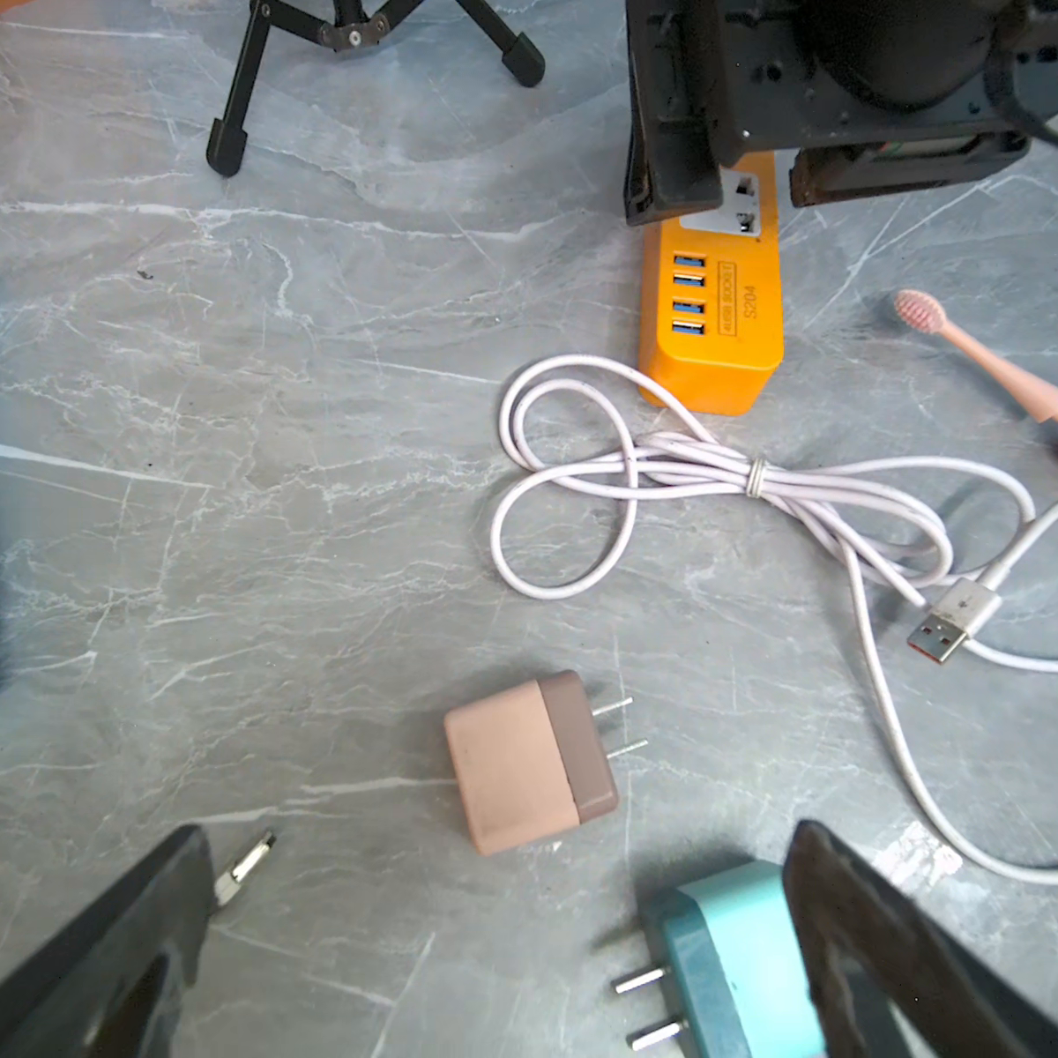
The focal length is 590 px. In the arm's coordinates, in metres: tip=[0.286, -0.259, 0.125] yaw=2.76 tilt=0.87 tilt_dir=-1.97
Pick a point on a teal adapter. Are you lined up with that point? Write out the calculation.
Teal adapter: pixel (723, 920)
Spot straight below the gripper: (496, 822)
Error right in the image ≈ 0.064 m
Error up in the image ≈ -0.024 m
Image right, in the arm's axes = (cos(yaw), sin(yaw)) = (cos(2.76), sin(2.76)) = (-0.928, 0.372)
Image up, in the arm's axes = (-sin(yaw), cos(yaw)) = (-0.372, -0.928)
Move = error right × image right + error up × image up = 0.064 × (-0.928, 0.372) + (-0.024) × (-0.372, -0.928) = (-0.050, 0.046) m
New position = tip + move = (0.286, -0.259) + (-0.050, 0.046) = (0.236, -0.213) m
Length of the move = √((-0.050)² + 0.046²) = 0.068 m
Lined up (within 0.02 m)? 0.068 ≥ 0.02, so no
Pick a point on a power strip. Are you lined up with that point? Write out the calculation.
Power strip: pixel (711, 350)
Spot straight below the gripper: (496, 822)
Error right in the image ≈ 0.081 m
Error up in the image ≈ 0.153 m
Image right, in the arm's axes = (cos(yaw), sin(yaw)) = (cos(2.76), sin(2.76)) = (-0.928, 0.372)
Image up, in the arm's axes = (-sin(yaw), cos(yaw)) = (-0.372, -0.928)
Move = error right × image right + error up × image up = 0.081 × (-0.928, 0.372) + 0.153 × (-0.372, -0.928) = (-0.132, -0.112) m
New position = tip + move = (0.286, -0.259) + (-0.132, -0.112) = (0.154, -0.371) m
Length of the move = √((-0.132)² + (-0.112)²) = 0.173 m
Lined up (within 0.02 m)? 0.173 ≥ 0.02, so no
